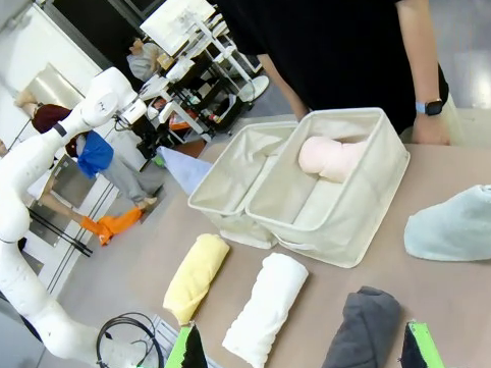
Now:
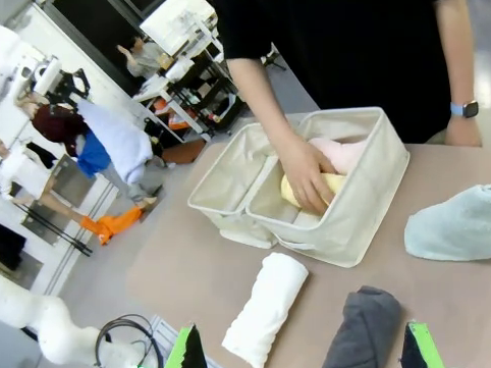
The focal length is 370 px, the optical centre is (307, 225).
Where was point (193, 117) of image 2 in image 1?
[193, 118]
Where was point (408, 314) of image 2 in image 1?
[408, 314]
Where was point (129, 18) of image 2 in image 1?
[130, 19]
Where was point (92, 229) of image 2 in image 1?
[92, 230]
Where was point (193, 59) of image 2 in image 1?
[193, 59]
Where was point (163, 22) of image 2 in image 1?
[163, 23]
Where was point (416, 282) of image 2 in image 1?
[415, 283]
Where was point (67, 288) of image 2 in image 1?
[68, 289]
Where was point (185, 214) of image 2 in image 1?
[186, 214]
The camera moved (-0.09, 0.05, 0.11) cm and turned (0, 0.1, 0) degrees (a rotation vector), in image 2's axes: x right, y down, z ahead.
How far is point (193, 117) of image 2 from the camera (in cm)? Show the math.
Same point in image 1: (193, 118)
Lens distortion: too large to triangulate
Estimated depth ≈ 332.3 cm
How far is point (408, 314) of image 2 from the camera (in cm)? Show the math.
Same point in image 1: (408, 314)
Lens distortion: too large to triangulate
Estimated depth ≈ 57.5 cm
